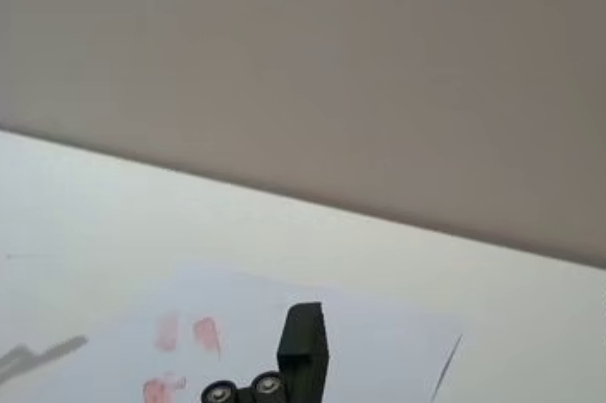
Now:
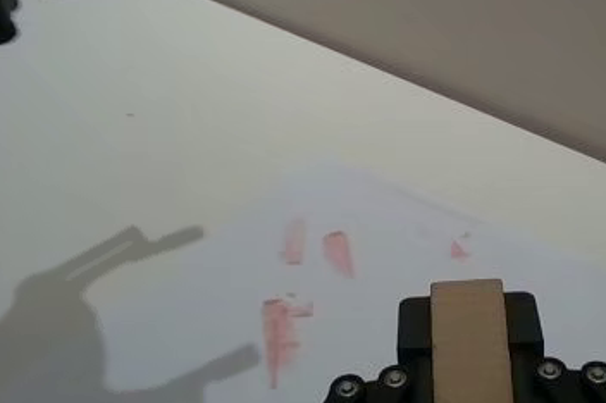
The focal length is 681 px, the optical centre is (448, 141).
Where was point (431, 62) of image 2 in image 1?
[277, 172]
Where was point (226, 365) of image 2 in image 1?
out of view
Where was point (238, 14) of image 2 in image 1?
[106, 158]
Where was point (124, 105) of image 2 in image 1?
[4, 248]
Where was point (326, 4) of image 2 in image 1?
[183, 137]
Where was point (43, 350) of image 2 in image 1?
out of view
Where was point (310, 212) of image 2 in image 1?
[180, 307]
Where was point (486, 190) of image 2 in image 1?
[330, 266]
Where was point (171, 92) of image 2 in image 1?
[47, 230]
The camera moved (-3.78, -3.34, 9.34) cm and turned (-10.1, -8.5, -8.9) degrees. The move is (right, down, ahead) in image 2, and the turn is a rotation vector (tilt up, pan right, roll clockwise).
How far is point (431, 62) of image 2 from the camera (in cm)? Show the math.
Same point in image 1: (277, 172)
Lens distortion: small
With the camera's turn undone = (277, 172) rotated by (10.1, 8.5, 8.9) degrees = (387, 34)
Parallax in x = 387 - 431 = -44 px
Pixels from centre = 387 - 448 = -61 px
Depth = (focal length * move right - pixels from centre * move ahead) / parallax = (681 * (-3.78) - (-61) * 9.34) / (-44) = (-2574.18 - (-569.74)) / (-44) = -2004.44 / (-44) = 45.6 cm
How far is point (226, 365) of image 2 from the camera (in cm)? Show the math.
Same point in image 1: out of view, so can't triangulate
Depth by eye: about 29.1 cm
